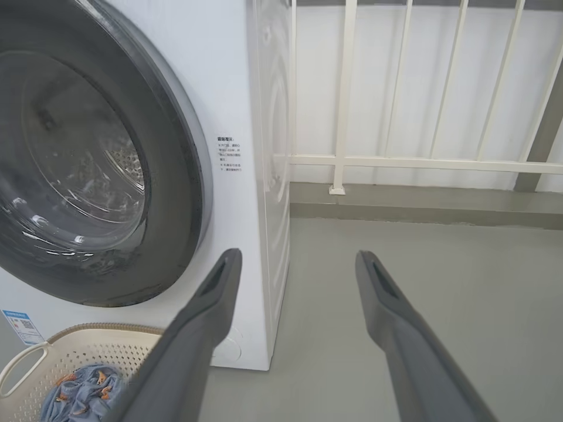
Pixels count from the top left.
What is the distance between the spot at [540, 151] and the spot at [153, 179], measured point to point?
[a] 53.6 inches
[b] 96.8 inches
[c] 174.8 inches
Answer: a
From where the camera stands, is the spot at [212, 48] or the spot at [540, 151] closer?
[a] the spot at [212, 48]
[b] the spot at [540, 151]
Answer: a
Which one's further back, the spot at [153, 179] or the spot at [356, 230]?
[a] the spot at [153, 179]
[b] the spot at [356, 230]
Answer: b
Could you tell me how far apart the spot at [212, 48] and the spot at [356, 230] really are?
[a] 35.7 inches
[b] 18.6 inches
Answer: a
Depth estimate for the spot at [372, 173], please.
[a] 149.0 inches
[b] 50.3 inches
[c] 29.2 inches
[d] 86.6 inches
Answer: b
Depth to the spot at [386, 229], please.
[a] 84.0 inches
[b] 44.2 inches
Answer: b
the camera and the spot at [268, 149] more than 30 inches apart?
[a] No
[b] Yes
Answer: a
